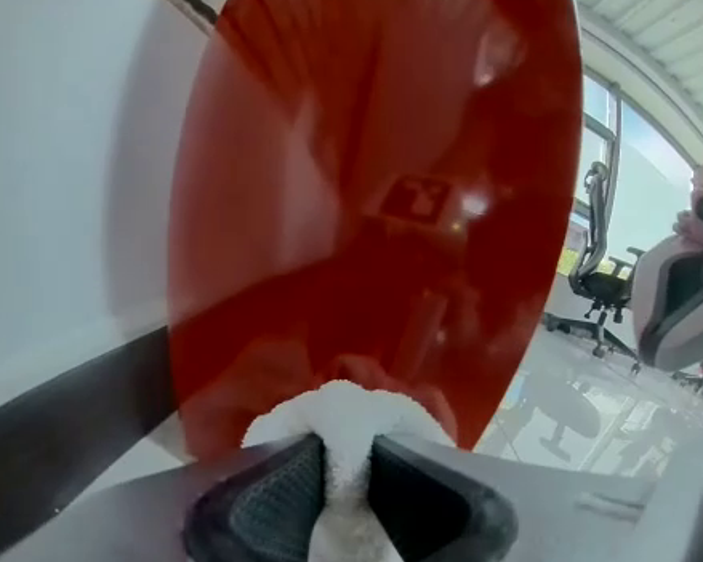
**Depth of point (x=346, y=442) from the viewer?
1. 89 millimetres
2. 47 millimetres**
1

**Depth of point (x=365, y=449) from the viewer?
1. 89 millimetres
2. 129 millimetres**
1

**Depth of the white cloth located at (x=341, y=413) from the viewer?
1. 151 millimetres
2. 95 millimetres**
2

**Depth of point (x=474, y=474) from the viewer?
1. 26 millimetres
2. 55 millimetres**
2

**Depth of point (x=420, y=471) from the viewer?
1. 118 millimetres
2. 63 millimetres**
2

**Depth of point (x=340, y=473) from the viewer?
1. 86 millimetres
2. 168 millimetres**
1

